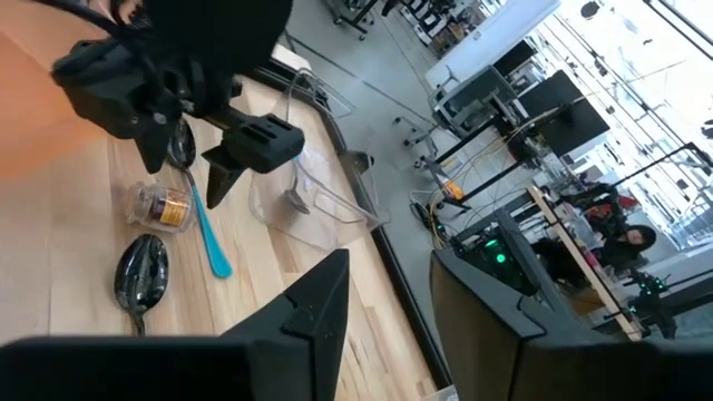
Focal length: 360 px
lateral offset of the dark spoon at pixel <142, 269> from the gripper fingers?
left: 19.0 centimetres
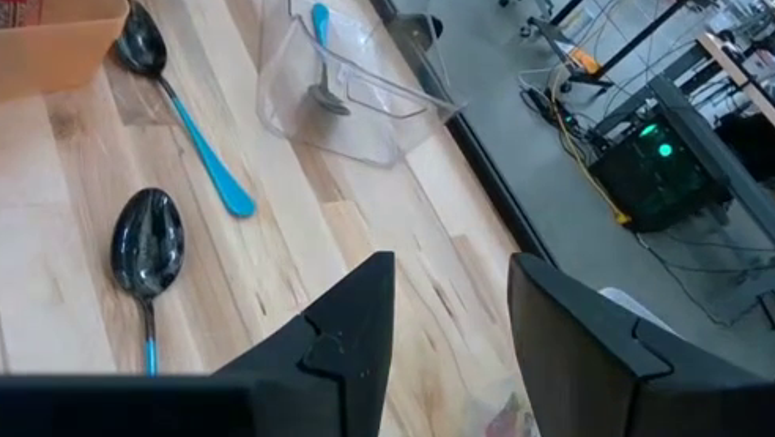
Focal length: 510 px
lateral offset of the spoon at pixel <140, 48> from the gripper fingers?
left: 21.7 centimetres
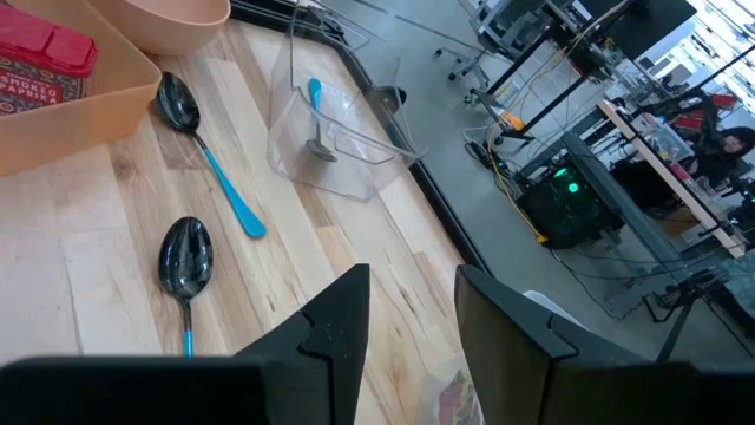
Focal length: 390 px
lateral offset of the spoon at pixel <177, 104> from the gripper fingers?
left: 21.9 centimetres
